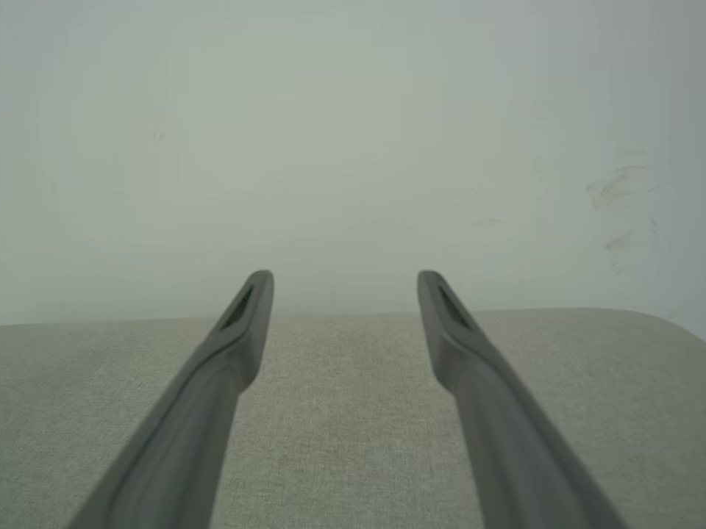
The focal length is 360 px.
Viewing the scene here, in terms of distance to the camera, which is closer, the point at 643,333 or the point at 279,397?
the point at 279,397

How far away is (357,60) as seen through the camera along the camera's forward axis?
1.747 ft

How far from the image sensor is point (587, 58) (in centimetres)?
51.0

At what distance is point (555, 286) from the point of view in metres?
0.637

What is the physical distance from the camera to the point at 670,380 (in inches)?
12.87

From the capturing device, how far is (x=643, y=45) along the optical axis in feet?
1.635

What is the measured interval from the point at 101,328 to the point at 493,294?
634mm

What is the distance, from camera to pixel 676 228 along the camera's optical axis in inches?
23.09

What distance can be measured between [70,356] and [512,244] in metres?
0.663

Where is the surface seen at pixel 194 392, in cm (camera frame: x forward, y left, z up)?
(7.1, 3.2, -2.6)

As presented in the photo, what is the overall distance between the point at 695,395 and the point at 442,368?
365mm

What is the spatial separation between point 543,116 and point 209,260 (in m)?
0.611

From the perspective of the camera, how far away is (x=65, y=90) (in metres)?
0.577

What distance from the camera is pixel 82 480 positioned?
25.5cm

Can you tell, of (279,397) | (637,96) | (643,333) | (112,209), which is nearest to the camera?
(279,397)

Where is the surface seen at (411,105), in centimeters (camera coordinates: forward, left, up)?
(55.0, -8.9, 24.4)

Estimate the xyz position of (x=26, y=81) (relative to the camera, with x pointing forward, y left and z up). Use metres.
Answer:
(0.575, 0.564, 0.317)

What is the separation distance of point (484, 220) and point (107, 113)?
2.173 ft

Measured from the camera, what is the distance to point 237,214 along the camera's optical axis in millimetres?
634

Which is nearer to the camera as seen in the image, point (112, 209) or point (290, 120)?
point (290, 120)

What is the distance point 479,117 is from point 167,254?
0.600 meters

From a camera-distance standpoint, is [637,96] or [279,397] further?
[637,96]

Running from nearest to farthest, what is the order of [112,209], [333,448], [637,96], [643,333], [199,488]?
[199,488]
[333,448]
[643,333]
[637,96]
[112,209]
